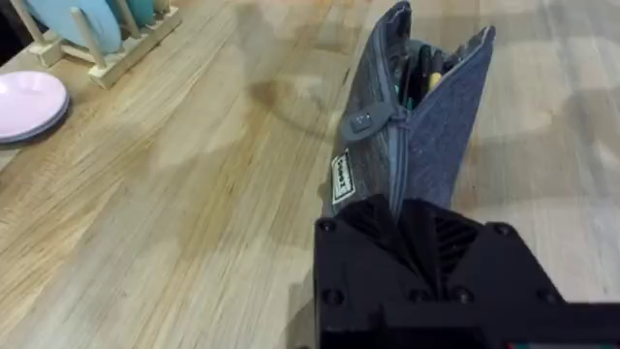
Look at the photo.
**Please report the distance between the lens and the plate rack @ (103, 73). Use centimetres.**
Approximately 32.0cm.

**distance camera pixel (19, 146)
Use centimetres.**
About 28.4cm.

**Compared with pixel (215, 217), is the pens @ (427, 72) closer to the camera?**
no

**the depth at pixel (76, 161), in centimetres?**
That's 28.1cm.

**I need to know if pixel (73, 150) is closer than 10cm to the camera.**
no

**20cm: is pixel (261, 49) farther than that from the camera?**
yes

